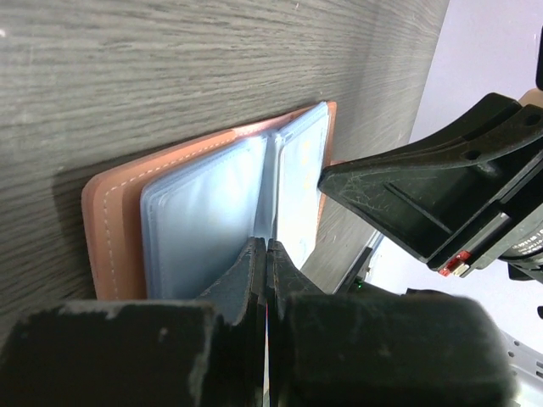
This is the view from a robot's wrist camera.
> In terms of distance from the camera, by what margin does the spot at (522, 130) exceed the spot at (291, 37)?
About 3.0 cm.
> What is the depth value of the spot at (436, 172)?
About 18.1 cm.
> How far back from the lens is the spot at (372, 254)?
About 54.0 cm.
